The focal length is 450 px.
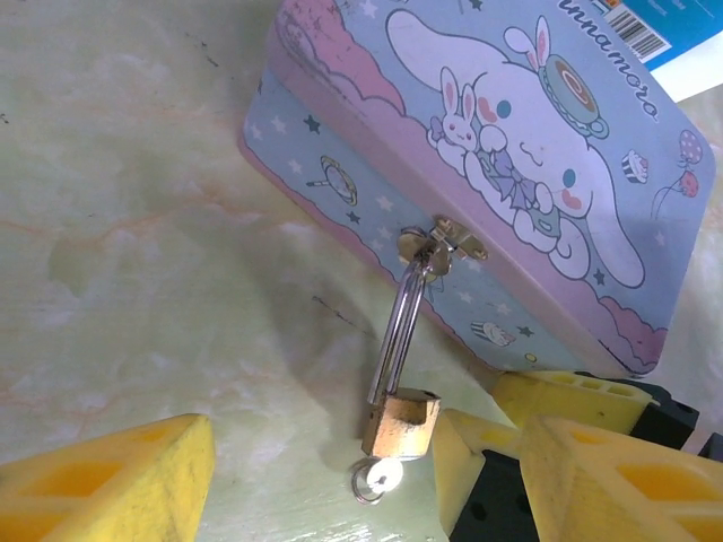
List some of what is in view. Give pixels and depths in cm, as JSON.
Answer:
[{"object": "padlock", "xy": [401, 420], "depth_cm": 16.4}]

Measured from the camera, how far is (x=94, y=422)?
14.5 cm

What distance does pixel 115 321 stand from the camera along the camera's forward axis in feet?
0.505

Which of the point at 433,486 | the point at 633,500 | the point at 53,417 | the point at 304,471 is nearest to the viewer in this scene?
the point at 633,500

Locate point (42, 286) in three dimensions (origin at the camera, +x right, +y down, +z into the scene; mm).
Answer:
(-107, 5, 147)

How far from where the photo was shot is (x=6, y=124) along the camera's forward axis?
0.498 feet

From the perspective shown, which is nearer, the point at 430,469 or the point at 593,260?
the point at 593,260

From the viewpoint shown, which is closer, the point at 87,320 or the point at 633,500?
the point at 633,500

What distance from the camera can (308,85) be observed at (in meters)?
0.129

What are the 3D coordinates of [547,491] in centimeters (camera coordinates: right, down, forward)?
(3.4, 4.1, 8.1)

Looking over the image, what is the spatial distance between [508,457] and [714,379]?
250mm

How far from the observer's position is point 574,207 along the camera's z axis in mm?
156

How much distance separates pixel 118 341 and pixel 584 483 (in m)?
0.147

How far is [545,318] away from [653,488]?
0.293 ft

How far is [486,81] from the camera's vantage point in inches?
5.88

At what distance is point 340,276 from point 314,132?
0.069 metres

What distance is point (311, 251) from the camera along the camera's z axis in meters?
0.191

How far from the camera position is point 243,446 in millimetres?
164
